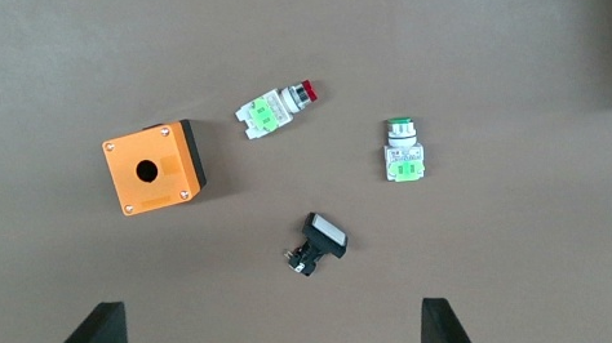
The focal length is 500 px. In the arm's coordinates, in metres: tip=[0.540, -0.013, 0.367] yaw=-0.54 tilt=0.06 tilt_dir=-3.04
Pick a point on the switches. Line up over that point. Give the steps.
Switches: pixel (324, 235)
Going straight down, the gripper lands at: (315, 137)
Offset right in the picture ≈ 0.009 m
Offset up in the picture ≈ -0.098 m
Picture right, in the arm's axes = (cos(yaw), sin(yaw)) = (cos(-0.54), sin(-0.54)) = (0.858, -0.514)
Picture up, in the arm's axes = (-sin(yaw), cos(yaw)) = (0.514, 0.858)
Move = offset right × picture right + offset up × picture up = 0.009 × (0.858, -0.514) + (-0.098) × (0.514, 0.858) = (-0.043, -0.089) m
Goal = tip + move = (0.540, -0.013) + (-0.043, -0.089) = (0.497, -0.102) m
Distance to move = √((-0.043)² + (-0.089)²) = 0.099 m
Lined up before the move (within 0.02 m)? 0.099 ≥ 0.02, so no
